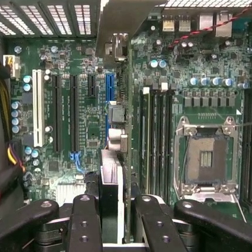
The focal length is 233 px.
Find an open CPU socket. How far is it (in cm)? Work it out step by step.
Pixel: (206, 158)
Opposite edges: (205, 199), (206, 125)
Apparent span = sqrt((206 - 205)^2 + (199 - 125)^2) = 74 px
Physical span ≈ 8.8 cm
Distance = focal length * physical span / apparent span = 233 * 8.8 / 74 = 27.7 cm
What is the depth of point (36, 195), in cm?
27.6
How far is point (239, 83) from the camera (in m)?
0.271
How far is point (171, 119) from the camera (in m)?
0.270
